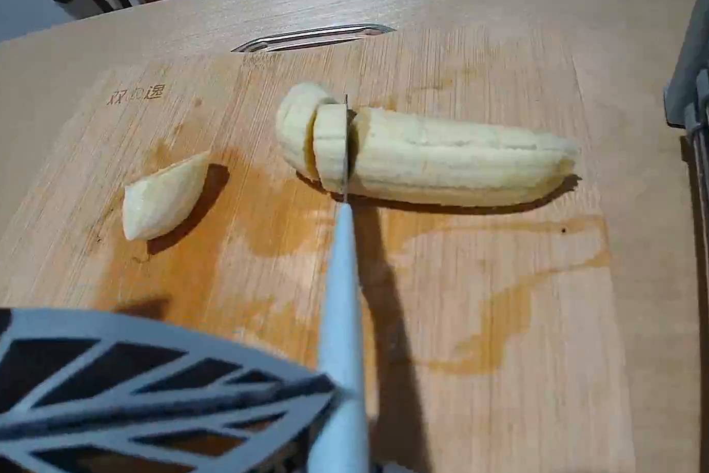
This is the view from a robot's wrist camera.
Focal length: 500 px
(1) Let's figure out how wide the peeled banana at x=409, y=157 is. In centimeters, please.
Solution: approximately 2.9 cm
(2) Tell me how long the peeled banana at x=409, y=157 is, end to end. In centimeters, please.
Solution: approximately 10.0 cm
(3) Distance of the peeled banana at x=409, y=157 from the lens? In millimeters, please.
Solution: approximately 163 mm
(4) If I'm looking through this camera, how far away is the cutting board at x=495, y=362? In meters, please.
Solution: approximately 0.147 m
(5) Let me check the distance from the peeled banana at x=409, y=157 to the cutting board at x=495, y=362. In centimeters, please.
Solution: approximately 7.2 cm
